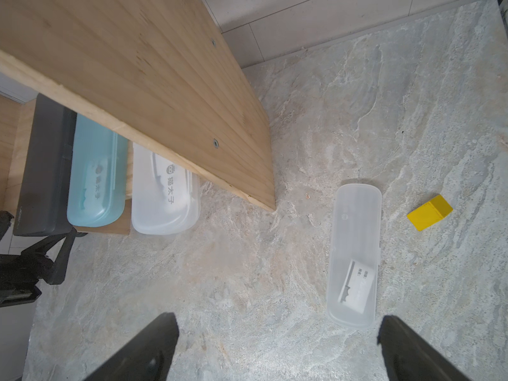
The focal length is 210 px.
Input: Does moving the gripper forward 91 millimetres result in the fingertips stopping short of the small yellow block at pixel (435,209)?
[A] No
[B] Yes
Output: B
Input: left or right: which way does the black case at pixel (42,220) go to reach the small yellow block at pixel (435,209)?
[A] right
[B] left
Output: A
